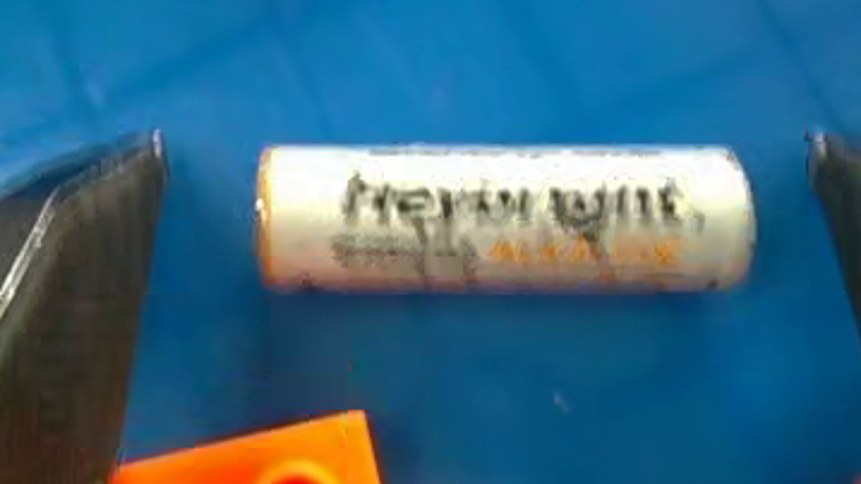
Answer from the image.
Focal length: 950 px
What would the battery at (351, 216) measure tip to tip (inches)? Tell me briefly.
Looks like 2.0 in.

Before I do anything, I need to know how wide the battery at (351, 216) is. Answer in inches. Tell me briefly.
About 0.6 in, judging by the image.

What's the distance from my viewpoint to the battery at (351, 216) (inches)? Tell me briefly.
Estimated at 3.8 in.

